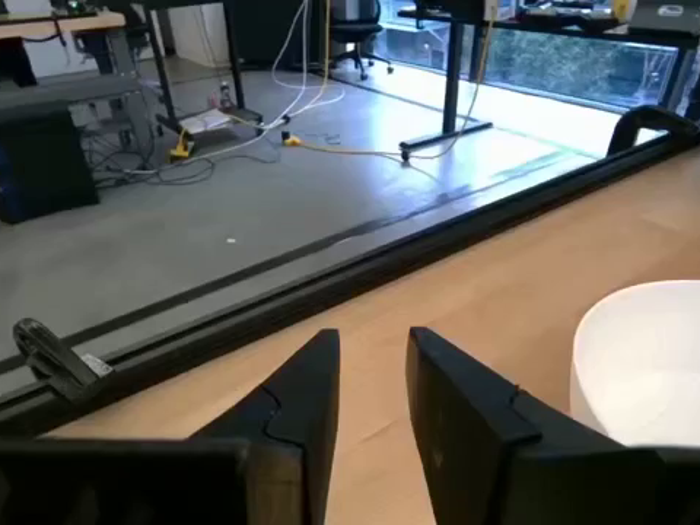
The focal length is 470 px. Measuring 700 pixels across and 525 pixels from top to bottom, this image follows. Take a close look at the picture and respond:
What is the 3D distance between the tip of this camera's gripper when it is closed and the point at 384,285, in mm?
236

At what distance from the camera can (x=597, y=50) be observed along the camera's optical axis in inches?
123.89

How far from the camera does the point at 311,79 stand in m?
4.26

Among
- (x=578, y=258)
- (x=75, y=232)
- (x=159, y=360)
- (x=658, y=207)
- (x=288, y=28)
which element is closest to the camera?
(x=159, y=360)

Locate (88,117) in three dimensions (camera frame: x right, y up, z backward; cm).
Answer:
(-155.3, 86.0, -272.7)

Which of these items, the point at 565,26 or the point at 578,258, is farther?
the point at 565,26

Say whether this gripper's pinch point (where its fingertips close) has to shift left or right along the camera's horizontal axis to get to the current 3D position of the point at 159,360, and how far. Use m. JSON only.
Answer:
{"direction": "left", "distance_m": 0.119}

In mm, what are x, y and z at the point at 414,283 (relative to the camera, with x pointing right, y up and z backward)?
(47, -15, -346)

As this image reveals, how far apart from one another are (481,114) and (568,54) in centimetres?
69.4

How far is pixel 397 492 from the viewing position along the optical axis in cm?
21.3

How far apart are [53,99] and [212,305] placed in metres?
1.48

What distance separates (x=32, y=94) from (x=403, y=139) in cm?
200.9

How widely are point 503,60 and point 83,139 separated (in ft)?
9.80

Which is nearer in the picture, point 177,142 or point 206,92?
point 177,142

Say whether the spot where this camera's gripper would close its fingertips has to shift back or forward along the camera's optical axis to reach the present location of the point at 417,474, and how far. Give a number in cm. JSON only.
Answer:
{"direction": "forward", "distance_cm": 11.1}

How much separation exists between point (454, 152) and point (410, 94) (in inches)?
46.12

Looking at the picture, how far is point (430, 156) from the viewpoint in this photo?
2738mm

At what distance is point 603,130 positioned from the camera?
117.58 inches

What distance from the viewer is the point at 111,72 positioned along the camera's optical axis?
2.48 meters

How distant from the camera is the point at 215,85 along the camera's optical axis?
3701 millimetres

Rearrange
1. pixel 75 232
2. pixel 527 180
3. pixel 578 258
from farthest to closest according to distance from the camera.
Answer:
pixel 527 180 > pixel 75 232 > pixel 578 258

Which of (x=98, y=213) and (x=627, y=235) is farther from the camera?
(x=98, y=213)

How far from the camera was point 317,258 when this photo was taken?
6.115ft

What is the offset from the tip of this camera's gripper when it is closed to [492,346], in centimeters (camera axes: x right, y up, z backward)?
(8.1, -3.1, -18.1)

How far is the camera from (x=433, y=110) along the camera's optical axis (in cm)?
345.3

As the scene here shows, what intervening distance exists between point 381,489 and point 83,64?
308.9 centimetres

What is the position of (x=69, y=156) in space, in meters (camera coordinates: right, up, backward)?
(-1.333, 0.501, -2.177)
